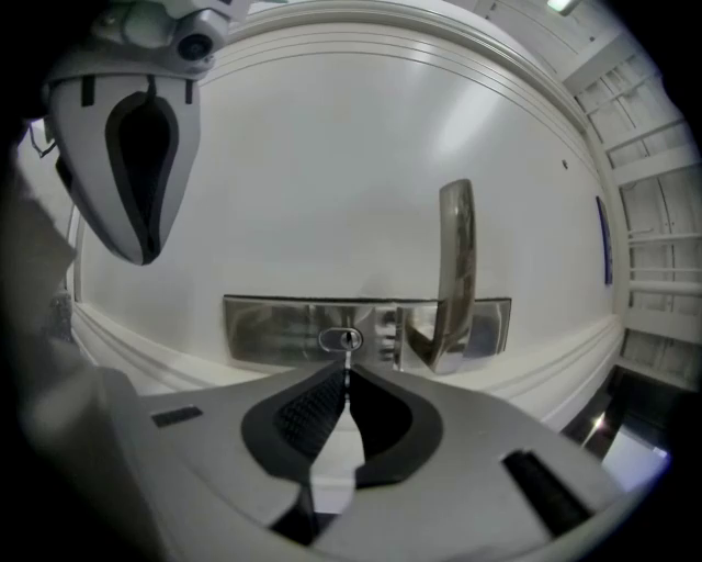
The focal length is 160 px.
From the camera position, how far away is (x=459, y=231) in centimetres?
8.8

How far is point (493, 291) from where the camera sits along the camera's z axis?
15.6 cm

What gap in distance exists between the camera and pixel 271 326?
0.14 meters

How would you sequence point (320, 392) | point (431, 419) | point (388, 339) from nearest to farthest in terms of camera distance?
point (431, 419)
point (320, 392)
point (388, 339)

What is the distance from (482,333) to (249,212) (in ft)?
0.92

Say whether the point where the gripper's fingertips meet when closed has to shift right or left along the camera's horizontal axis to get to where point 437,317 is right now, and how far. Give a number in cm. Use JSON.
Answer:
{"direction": "right", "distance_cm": 6.5}

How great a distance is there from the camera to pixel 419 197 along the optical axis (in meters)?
0.15

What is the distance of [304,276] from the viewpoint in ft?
0.50

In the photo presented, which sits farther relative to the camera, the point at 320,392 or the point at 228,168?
the point at 228,168

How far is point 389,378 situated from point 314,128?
24.3 cm

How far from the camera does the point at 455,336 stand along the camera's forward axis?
89 mm

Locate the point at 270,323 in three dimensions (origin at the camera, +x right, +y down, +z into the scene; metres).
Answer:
(-0.075, 0.042, 0.142)

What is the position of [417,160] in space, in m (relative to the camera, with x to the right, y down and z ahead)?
(0.073, -0.129, 0.152)

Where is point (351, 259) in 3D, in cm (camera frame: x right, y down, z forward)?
(0.0, -1.8, 15.3)

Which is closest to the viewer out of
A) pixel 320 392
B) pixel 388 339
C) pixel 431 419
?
pixel 431 419

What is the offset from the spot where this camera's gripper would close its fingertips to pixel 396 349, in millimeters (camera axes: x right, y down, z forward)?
(48, 11, 33)

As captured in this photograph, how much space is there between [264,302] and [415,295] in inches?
5.65

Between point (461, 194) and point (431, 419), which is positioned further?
point (461, 194)

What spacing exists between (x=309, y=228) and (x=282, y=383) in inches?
5.08

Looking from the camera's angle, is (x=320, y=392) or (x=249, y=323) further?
(x=249, y=323)

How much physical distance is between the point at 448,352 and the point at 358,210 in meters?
0.14

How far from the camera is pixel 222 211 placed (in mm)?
149

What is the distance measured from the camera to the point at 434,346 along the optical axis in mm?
100

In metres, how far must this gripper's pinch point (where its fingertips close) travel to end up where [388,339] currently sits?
0.05

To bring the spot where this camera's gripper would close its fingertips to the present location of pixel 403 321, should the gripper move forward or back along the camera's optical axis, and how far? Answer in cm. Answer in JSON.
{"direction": "forward", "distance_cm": 3.5}

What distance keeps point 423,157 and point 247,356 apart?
11.13 inches

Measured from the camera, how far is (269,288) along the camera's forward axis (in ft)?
0.50
